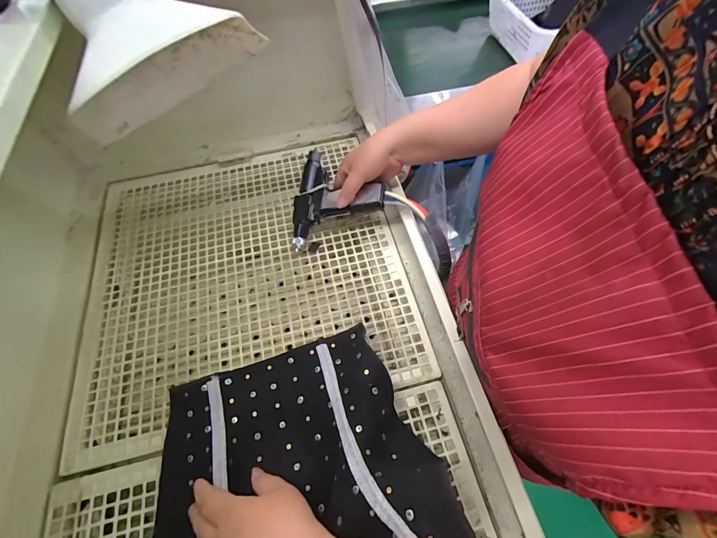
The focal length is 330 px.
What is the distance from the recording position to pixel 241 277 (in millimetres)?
468

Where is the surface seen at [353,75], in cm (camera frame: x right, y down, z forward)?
(-0.8, -31.2, 52.4)

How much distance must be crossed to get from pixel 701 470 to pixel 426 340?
0.29m

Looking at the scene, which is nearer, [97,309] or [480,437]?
[480,437]

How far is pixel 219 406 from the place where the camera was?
0.38 meters

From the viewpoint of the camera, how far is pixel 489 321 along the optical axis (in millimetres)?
245

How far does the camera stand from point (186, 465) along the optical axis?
1.163 feet

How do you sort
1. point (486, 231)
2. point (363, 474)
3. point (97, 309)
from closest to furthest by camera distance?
point (486, 231), point (363, 474), point (97, 309)

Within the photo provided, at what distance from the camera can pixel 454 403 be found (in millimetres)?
381

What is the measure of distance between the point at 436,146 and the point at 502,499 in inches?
16.09

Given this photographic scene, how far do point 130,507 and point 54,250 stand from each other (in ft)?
1.23

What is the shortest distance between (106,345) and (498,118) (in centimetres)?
57.9

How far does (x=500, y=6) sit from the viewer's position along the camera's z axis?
784mm

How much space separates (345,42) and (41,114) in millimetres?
475

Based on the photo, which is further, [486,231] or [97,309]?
[97,309]

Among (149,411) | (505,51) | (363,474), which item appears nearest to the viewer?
(363,474)

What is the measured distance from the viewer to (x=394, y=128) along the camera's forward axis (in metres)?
0.42

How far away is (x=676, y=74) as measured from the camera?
164mm

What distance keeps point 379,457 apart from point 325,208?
31.6cm

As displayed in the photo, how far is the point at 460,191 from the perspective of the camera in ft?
2.83

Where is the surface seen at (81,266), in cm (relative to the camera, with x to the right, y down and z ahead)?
(-42.7, -0.3, 50.1)

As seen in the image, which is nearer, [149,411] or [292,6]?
[149,411]

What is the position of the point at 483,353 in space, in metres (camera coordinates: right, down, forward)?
(0.095, 0.064, 0.245)
